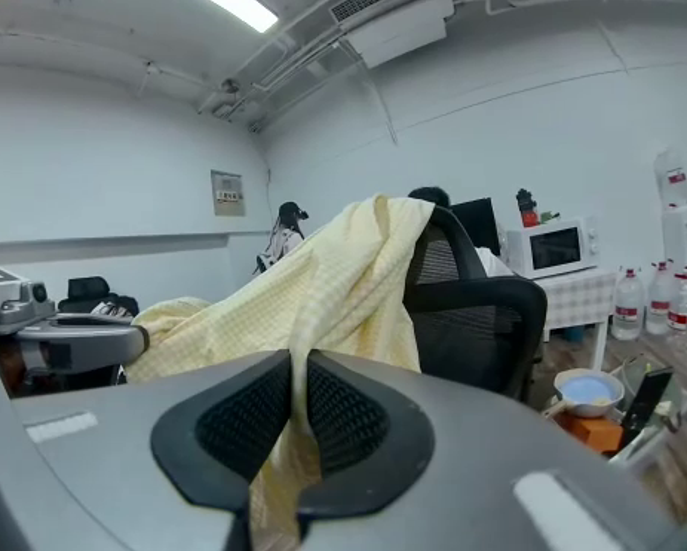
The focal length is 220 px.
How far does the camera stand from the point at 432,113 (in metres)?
1.828

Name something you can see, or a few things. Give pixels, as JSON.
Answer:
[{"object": "cloth", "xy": [298, 425]}]

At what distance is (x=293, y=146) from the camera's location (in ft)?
8.435

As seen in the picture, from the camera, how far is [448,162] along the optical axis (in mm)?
1896

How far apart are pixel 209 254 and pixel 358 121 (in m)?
2.246

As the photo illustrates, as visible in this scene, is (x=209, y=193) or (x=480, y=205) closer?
(x=480, y=205)

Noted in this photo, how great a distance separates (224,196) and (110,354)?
269.8cm

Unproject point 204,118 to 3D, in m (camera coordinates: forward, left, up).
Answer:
(1.959, 1.633, 1.892)

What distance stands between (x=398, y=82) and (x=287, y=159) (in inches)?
65.15

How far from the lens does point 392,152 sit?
208.6 cm

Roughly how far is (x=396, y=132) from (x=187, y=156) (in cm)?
226.2

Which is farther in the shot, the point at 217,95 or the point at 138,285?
the point at 217,95

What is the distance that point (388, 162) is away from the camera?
213.4 cm

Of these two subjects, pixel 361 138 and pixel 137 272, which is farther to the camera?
pixel 361 138

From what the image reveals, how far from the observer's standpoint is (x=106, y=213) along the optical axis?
46.78 inches

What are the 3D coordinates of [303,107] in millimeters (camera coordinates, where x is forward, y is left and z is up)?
(2368, 441, 2143)

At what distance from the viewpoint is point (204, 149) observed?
200.3cm

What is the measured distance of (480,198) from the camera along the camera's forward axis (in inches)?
73.07
